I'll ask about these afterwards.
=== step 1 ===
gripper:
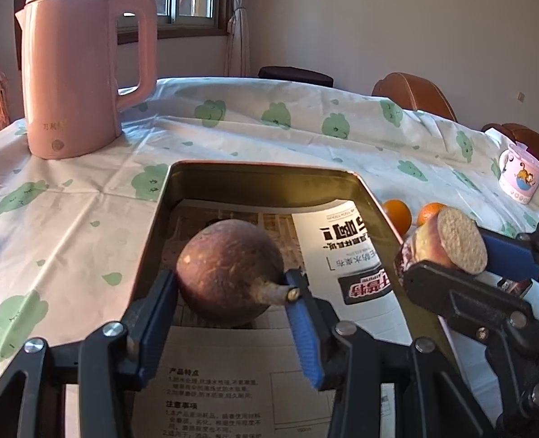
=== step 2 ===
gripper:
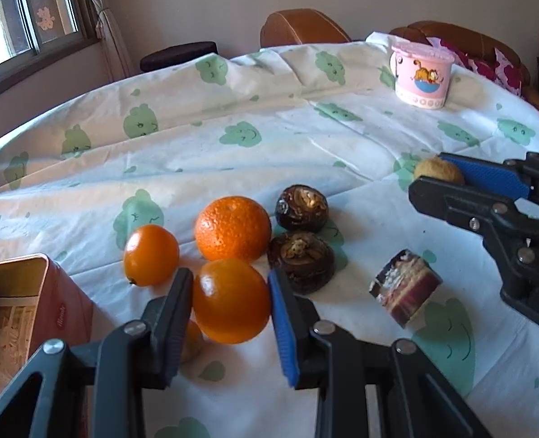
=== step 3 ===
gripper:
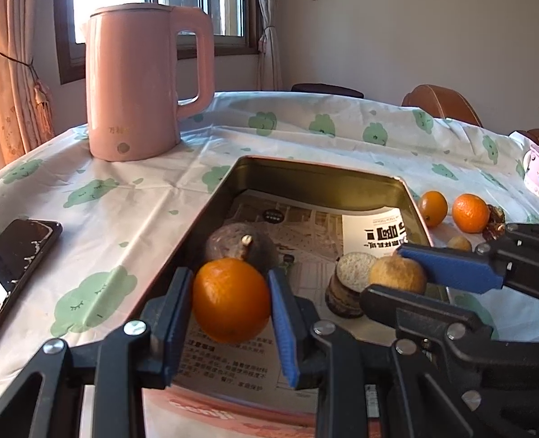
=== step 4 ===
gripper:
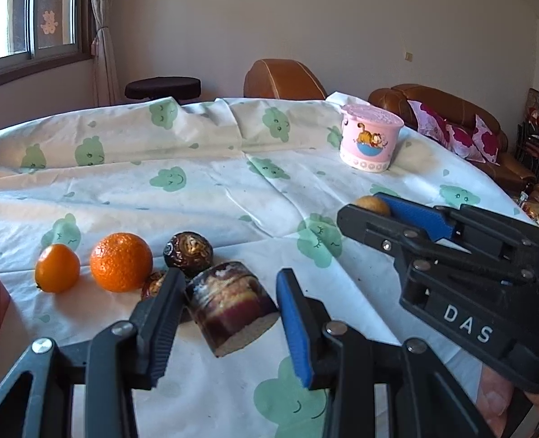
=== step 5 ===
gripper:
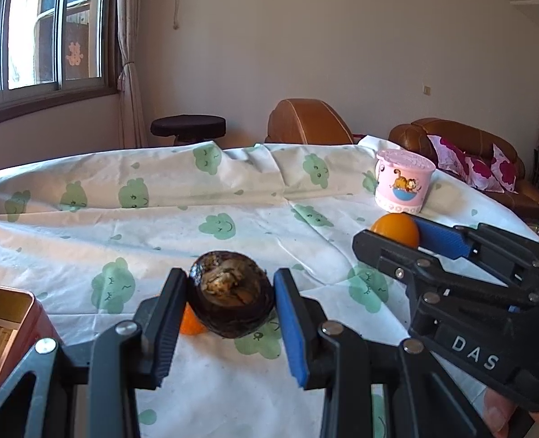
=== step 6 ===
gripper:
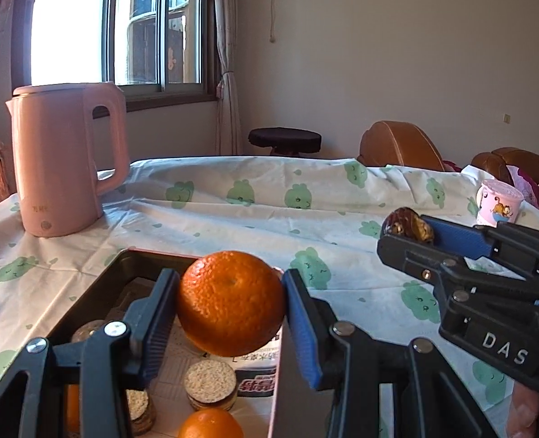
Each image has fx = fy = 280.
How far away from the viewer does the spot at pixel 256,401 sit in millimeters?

Roughly 156 mm

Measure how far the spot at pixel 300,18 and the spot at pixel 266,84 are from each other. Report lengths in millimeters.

Roughly 756 mm

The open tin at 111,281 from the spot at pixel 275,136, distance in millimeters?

Roughly 2017 mm

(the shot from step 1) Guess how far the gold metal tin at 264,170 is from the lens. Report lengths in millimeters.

Roughly 202 mm

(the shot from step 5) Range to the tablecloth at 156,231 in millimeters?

Roughly 306 mm

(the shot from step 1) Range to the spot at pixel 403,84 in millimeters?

Roughly 1313 mm

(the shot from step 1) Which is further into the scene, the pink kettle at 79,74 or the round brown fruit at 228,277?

The pink kettle

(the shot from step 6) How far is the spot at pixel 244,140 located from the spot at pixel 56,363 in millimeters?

Roughly 2617 mm

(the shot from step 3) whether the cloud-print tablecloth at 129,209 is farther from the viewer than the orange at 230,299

Yes

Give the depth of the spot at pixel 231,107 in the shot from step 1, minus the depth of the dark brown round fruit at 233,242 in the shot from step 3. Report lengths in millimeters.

232 mm

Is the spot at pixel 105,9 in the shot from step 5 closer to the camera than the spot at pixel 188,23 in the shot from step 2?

Yes

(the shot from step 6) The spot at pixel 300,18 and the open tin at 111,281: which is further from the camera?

The spot at pixel 300,18

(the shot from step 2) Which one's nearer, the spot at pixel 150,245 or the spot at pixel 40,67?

The spot at pixel 150,245

